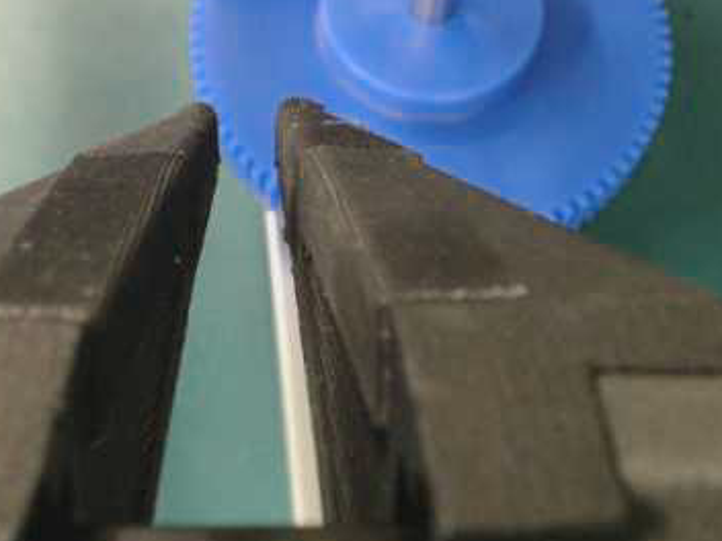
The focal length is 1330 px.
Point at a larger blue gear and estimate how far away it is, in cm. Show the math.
Location: (532, 95)
Edge pixels: (194, 11), (670, 50)
Span in pixels = √((670 - 194)² + (50 - 11)²) = 478 px
Actual span ≈ 11.3 cm
Depth = focal length · actual span / span in pixels = 1330 · 11.3 / 478 = 31.4 cm
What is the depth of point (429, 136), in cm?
30.4
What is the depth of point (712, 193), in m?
0.35
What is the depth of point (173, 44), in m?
0.38
